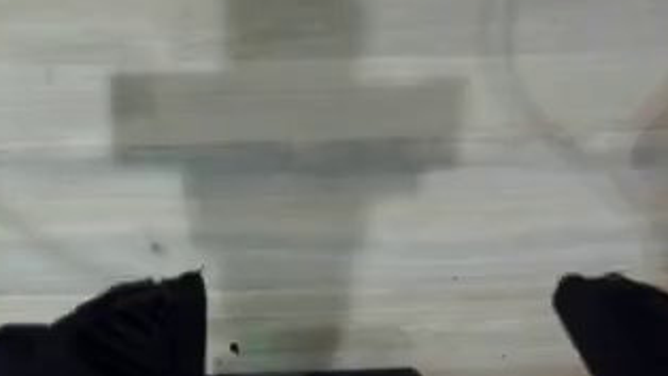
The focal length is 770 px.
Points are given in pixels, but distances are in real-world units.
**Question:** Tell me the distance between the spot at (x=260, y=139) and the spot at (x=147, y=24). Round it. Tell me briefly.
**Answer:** Somewhere around 9 centimeters.

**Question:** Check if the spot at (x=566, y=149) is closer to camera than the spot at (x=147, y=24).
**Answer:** No.

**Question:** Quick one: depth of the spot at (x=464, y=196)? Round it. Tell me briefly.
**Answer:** Close to 48 centimeters.

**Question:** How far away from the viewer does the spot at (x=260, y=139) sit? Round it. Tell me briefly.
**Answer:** Depth: 44 centimeters.

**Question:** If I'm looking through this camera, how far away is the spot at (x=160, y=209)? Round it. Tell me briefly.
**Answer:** Approximately 44 centimeters.

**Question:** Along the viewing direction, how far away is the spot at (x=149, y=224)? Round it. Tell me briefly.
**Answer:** That's 44 centimeters.

